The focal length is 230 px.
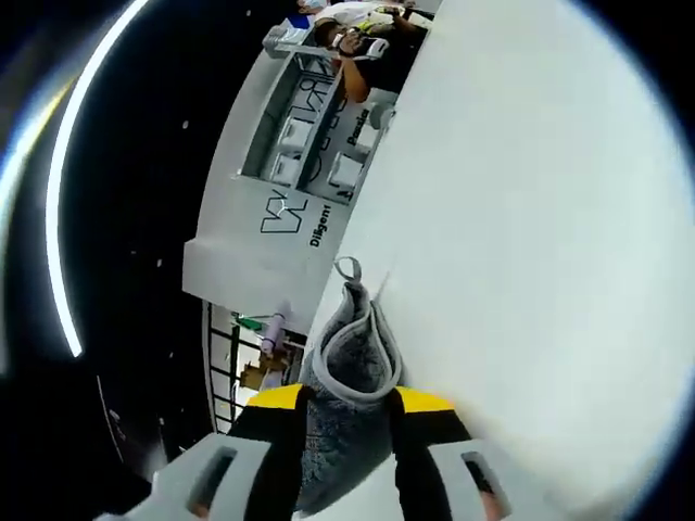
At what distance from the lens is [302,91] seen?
7.222ft

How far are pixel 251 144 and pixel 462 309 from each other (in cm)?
241.1

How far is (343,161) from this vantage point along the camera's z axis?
213.4 cm

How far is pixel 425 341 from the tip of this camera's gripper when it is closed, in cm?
7.1

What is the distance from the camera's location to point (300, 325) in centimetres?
289.9

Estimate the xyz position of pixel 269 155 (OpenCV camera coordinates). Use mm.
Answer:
(-993, -1531, 2412)

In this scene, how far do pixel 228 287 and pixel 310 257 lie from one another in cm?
118.1

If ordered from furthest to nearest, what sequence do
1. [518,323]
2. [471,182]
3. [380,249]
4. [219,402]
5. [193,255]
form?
[219,402], [193,255], [380,249], [471,182], [518,323]

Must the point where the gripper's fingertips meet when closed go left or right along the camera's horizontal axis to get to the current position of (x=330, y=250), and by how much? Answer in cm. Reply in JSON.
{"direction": "left", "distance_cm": 25.2}

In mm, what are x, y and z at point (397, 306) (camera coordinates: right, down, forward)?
(54, 31, 253)

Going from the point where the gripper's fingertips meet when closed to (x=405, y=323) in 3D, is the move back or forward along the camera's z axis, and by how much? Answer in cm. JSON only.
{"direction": "forward", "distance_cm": 9.3}

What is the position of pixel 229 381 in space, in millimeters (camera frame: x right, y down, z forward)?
(-2584, 2205, 4064)

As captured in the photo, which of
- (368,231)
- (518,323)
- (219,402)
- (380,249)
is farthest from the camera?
(219,402)

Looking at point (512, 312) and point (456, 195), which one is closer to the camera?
point (512, 312)

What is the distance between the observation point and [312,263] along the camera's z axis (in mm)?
2829

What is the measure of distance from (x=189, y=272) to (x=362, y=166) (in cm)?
265.4

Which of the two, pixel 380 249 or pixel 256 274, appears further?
pixel 256 274

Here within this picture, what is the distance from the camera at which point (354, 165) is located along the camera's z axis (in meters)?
2.16

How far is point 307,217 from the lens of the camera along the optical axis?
2739mm

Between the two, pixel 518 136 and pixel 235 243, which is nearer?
pixel 518 136

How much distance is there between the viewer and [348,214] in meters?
2.75

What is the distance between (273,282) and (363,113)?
97.92 inches

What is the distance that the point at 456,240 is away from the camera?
174mm

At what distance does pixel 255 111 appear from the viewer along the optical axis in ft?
7.46

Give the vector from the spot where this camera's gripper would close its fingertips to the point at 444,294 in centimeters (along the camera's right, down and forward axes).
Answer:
(6.4, -4.3, 4.3)

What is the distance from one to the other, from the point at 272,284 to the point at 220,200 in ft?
4.46

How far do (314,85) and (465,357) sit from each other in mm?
3364
